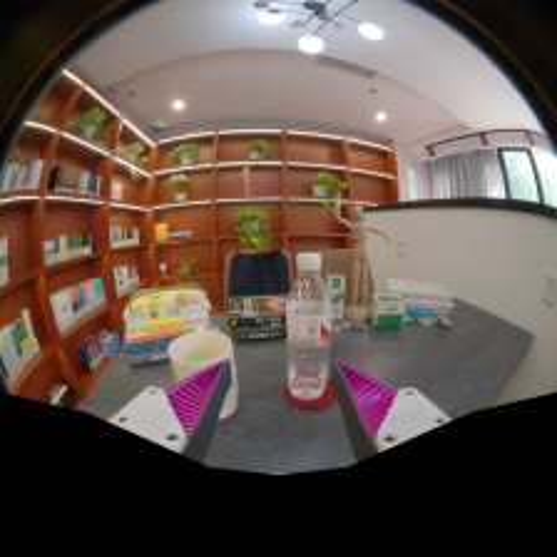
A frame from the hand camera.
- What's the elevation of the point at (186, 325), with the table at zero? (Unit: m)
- Roughly 0.054 m
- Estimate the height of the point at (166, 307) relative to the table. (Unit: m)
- Roughly 0.088 m
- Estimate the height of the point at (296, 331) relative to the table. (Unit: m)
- Roughly 0.127 m
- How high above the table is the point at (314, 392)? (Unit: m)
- Roughly 0.020 m
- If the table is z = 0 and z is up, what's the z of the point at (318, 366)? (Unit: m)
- Roughly 0.072 m
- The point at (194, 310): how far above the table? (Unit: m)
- Roughly 0.076 m
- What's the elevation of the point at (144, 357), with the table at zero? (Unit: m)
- Roughly 0.020 m
